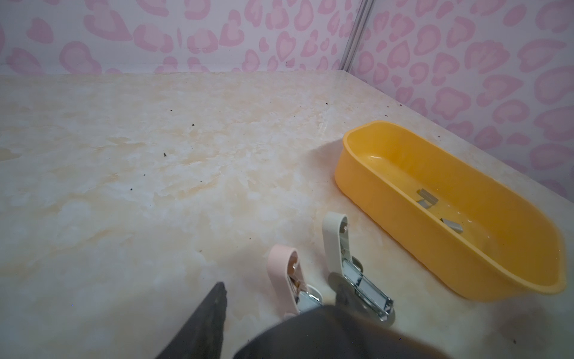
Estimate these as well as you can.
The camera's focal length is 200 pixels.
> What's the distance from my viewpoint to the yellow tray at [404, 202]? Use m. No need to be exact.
I'd estimate 0.22 m.
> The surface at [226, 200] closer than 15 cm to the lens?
nope
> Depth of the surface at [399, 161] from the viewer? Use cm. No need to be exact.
I'd say 35 cm.
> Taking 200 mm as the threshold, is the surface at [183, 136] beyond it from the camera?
yep
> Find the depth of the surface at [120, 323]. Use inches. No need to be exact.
Around 6 in.
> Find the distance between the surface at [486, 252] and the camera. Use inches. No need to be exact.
11 in.
